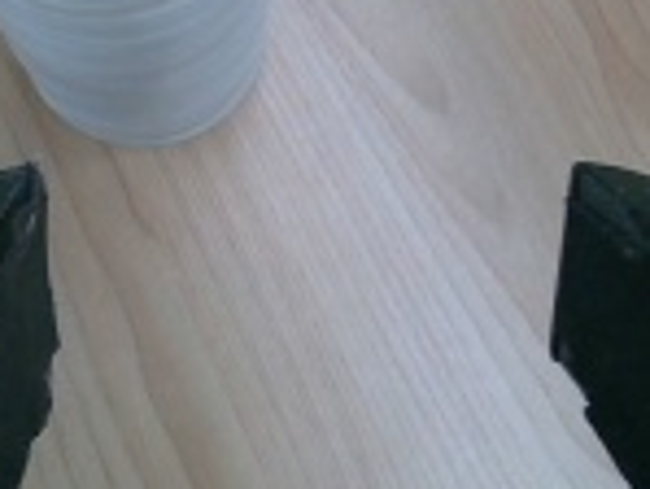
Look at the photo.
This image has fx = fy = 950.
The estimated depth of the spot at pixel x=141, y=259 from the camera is 268 millimetres.
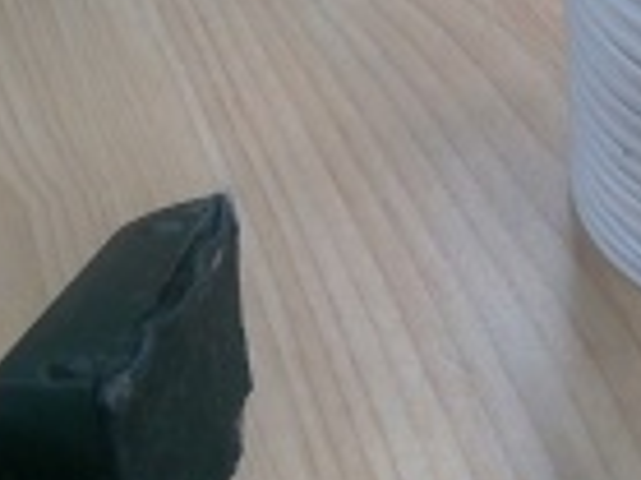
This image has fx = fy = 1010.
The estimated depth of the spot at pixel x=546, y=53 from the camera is 230 millimetres.
